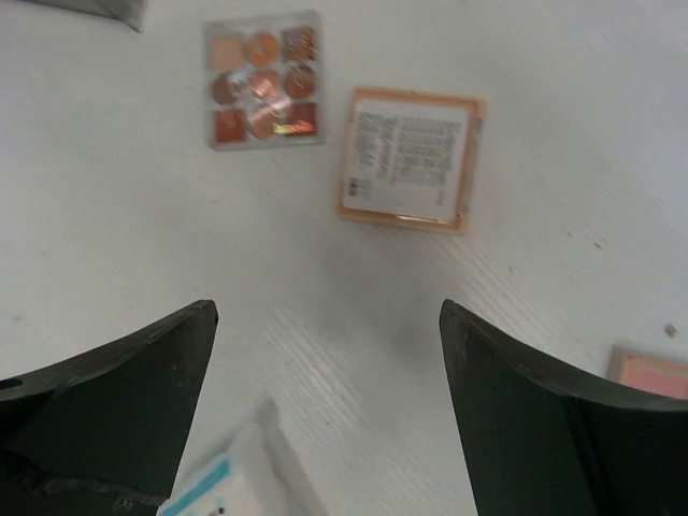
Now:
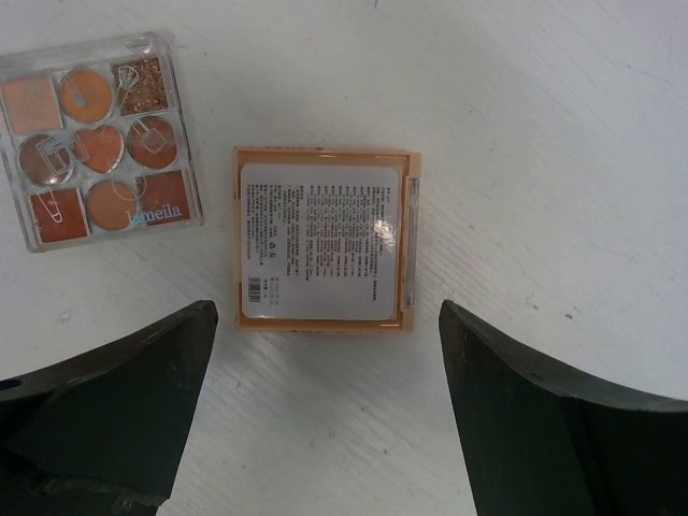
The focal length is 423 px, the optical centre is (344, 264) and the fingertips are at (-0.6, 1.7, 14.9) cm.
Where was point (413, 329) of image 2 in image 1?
[466, 232]
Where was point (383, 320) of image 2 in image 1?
[444, 221]
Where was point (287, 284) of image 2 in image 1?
[377, 185]
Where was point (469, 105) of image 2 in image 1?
[528, 76]
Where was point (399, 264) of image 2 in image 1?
[461, 181]
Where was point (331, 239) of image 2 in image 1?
[413, 156]
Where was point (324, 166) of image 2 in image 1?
[415, 104]
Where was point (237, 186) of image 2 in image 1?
[352, 114]
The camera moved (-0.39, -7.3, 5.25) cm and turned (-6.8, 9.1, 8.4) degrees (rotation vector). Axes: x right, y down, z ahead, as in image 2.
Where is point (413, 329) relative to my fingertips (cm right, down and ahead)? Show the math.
Same point in image 1: (466, 232)
Lens distortion: small
Corrected for the turn = (466, 232) rotated by (6.8, -9.1, -8.4) degrees = (388, 170)
Disparity in y = 170 - 329 = -159 px
Pixels from centre = 170 - 264 = -94 px
Depth = (focal length * move down - pixels from centre * move ahead) / disparity = (423 * (-7.3) - (-94) * 5.25) / (-159) = (-3087.9 - (-493.5)) / (-159) = -2594.4 / (-159) = 16.3 cm
Right of the camera = (x - centre x) * depth / focal length = (413 - 344) * 16.3 / 423 = 2.7 cm
Down from the camera = (y - centre y) * depth / focal length = (329 - 264) * 16.3 / 423 = 2.5 cm
Offset = (right, down, depth) - fingertips = (2.7, 2.5, 16.3) - (-0.6, 1.7, 14.9) = (3.3, 0.8, 1.4) cm
Between the fingers? maybe
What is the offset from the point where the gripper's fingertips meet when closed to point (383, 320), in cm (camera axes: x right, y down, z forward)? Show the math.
Same point in image 1: (444, 221)
Lens distortion: small
Corrected for the turn = (444, 221) rotated by (6.8, -9.1, -8.4) degrees = (366, 162)
Disparity in y = 162 - 320 = -158 px
Pixels from centre = 162 - 264 = -102 px
Depth = (focal length * move down - pixels from centre * move ahead) / disparity = (423 * (-7.3) - (-102) * 5.25) / (-158) = (-3087.9 - (-535.5)) / (-158) = -2552.4 / (-158) = 16.2 cm
Right of the camera = (x - centre x) * depth / focal length = (383 - 344) * 16.2 / 423 = 1.5 cm
Down from the camera = (y - centre y) * depth / focal length = (320 - 264) * 16.2 / 423 = 2.1 cm
Offset = (right, down, depth) - fingertips = (1.5, 2.1, 16.2) - (-0.6, 1.7, 14.9) = (2.1, 0.4, 1.3) cm
Between the fingers? maybe
